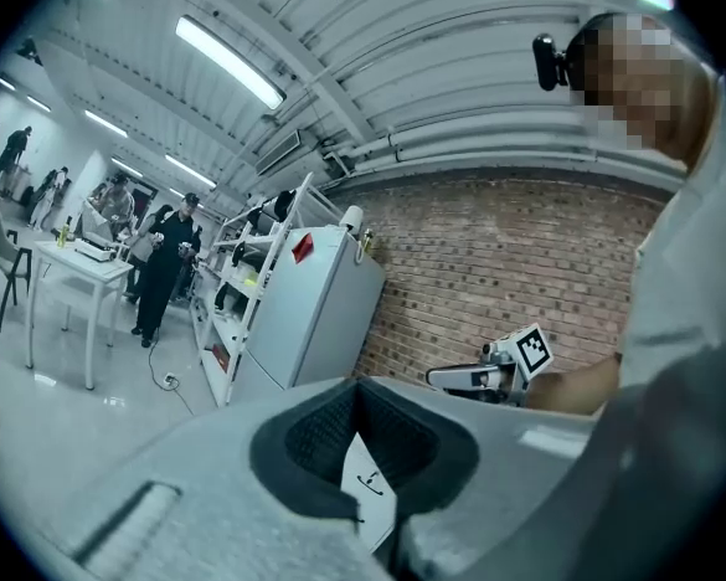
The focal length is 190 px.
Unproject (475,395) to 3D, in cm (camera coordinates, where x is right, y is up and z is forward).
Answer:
(16.5, -15.3, 23.0)

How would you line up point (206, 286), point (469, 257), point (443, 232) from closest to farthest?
1. point (469, 257)
2. point (443, 232)
3. point (206, 286)

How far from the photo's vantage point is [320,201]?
1476 millimetres

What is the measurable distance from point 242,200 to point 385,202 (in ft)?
13.253

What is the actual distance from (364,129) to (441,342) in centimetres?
196.0

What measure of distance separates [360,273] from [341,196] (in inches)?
58.09

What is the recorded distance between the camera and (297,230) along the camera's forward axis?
113.6 centimetres

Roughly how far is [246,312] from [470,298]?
1.419 metres

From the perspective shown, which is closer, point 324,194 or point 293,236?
point 293,236

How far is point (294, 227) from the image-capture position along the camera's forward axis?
1.375m

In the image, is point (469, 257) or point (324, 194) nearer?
point (469, 257)

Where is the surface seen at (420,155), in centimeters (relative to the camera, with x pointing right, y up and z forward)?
(47.3, 110.4, 130.7)

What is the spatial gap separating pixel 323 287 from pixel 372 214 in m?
1.156

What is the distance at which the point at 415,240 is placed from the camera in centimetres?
137.5

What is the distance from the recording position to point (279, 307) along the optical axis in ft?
3.222

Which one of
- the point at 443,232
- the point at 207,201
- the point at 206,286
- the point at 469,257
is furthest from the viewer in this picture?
the point at 207,201

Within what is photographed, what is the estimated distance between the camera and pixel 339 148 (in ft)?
5.588

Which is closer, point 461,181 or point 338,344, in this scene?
point 338,344

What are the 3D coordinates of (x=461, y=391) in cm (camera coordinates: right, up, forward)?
(14.2, -14.6, 23.5)

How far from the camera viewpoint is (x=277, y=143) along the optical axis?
2.065 metres

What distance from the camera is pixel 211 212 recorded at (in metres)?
4.189

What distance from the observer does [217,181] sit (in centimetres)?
335.8

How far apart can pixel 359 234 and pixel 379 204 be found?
0.358 metres
